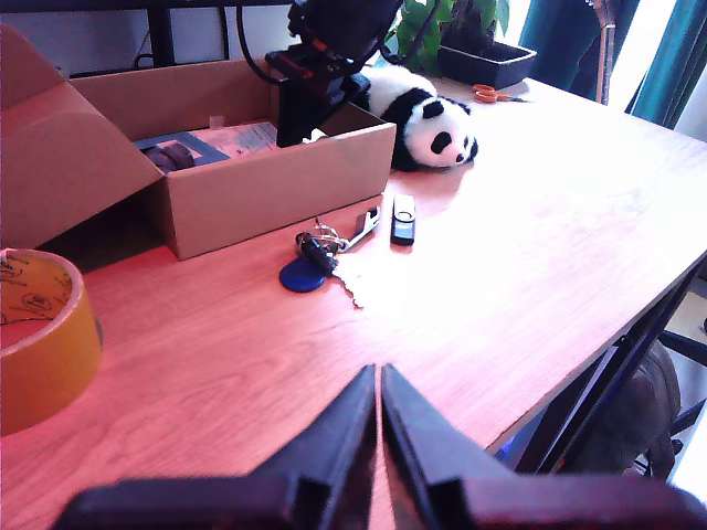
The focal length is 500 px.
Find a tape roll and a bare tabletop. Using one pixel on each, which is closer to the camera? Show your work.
Tape roll: pixel (39, 332), depth ≈ 22.9 cm
Bare tabletop: pixel (530, 254), depth ≈ 42.0 cm
Comparison: 22.9 < 42.0
Closer to the camera: tape roll
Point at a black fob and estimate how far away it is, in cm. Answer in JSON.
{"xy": [403, 219], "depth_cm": 42.7}
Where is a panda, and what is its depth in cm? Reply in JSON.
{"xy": [425, 123], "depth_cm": 49.8}
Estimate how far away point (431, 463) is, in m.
0.083
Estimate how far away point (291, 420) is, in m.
0.266
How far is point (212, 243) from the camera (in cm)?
36.9
